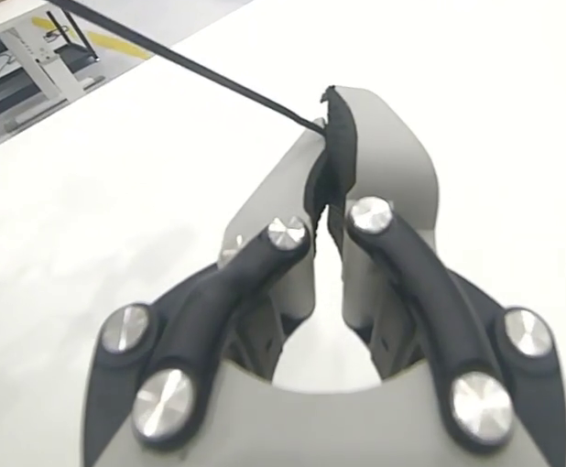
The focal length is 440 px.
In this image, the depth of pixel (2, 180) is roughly 41.8 cm.
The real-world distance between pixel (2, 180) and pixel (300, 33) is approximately 33.8 cm.
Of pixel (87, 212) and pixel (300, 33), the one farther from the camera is pixel (300, 33).
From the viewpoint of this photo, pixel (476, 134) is 27.8 cm away.
